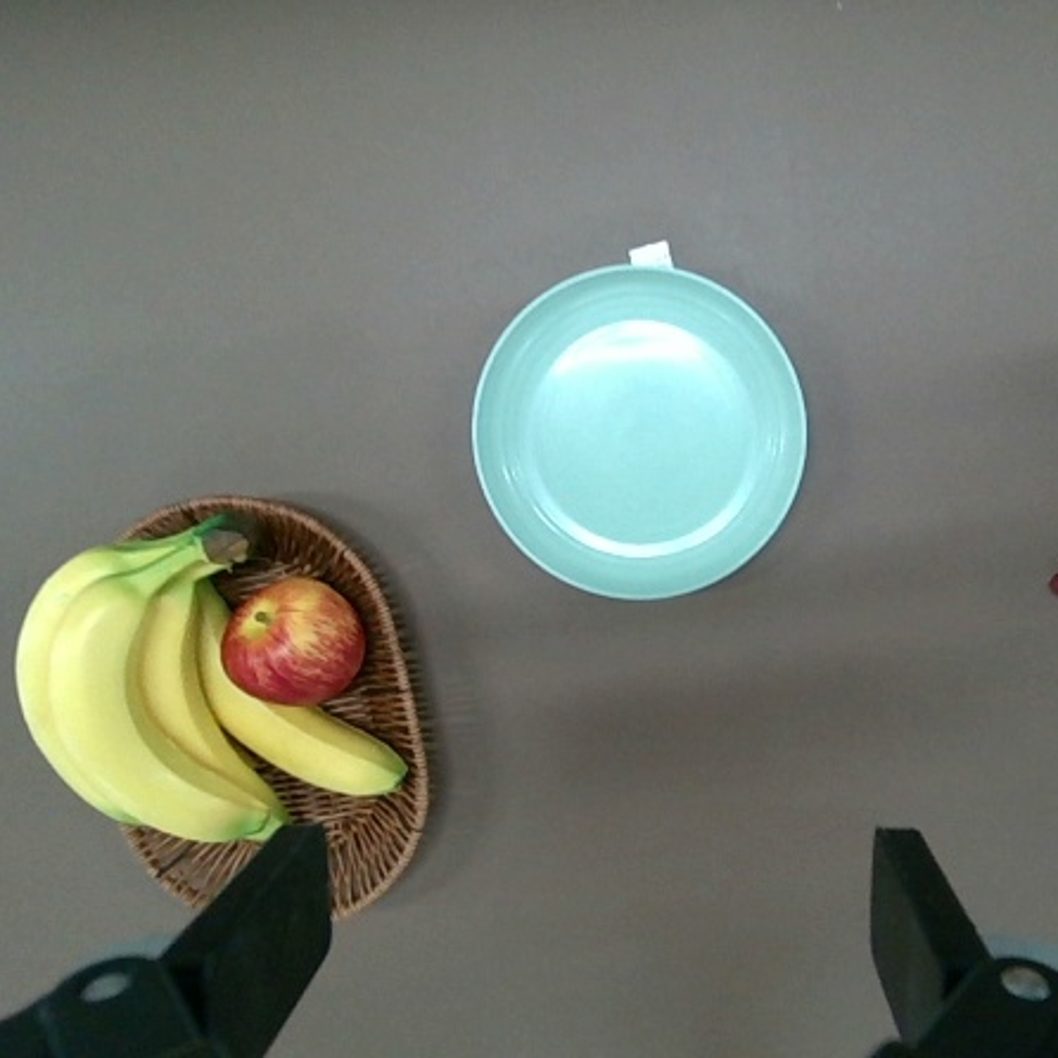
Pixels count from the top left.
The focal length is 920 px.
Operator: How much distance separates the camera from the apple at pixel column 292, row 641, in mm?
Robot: In camera coordinates, the apple at pixel column 292, row 641 has a depth of 521 mm.
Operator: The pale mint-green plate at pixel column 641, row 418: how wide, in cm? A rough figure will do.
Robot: The span of the pale mint-green plate at pixel column 641, row 418 from edge to edge is 20 cm.
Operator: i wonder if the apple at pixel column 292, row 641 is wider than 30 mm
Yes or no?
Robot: yes
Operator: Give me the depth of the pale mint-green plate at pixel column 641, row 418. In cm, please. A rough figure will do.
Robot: The distance from the camera to the pale mint-green plate at pixel column 641, row 418 is 56 cm.
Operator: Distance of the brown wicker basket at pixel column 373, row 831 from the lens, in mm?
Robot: The brown wicker basket at pixel column 373, row 831 appears at a camera distance of 589 mm.
